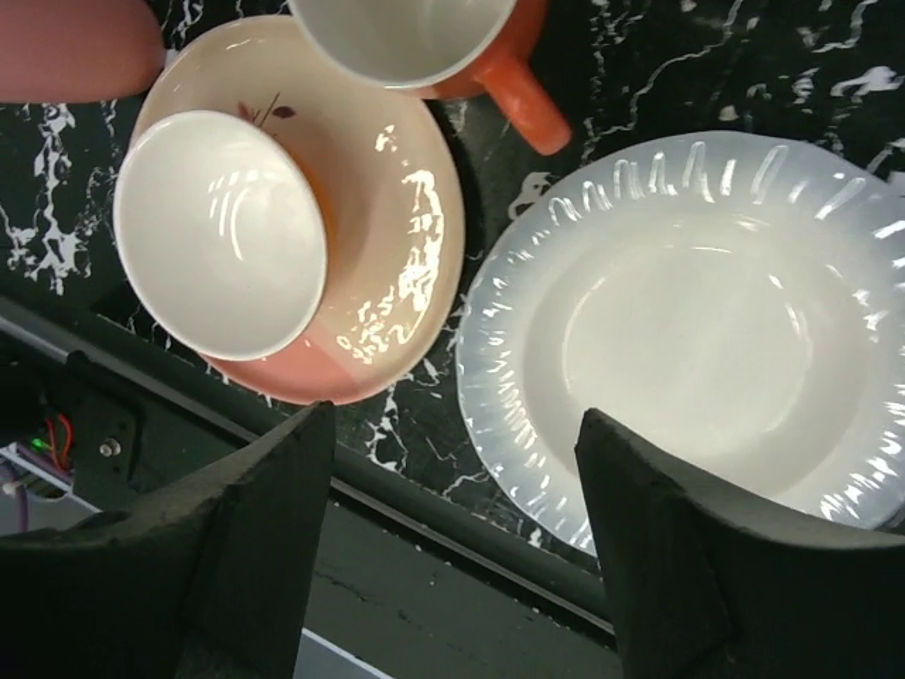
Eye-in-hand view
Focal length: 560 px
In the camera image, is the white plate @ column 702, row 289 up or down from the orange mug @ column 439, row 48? down
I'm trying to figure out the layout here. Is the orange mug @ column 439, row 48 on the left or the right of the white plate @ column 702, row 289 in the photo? left
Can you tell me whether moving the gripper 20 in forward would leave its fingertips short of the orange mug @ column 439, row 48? no
